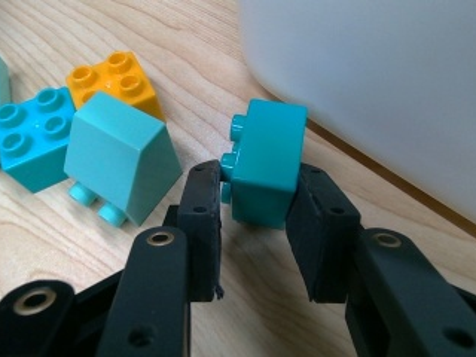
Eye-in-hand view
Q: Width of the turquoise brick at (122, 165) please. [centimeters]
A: Maybe 4.0 cm.
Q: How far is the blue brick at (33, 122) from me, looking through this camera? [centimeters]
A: 12.6 cm.
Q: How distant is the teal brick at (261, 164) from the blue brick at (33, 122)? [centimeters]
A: About 9.6 cm, straight-line.
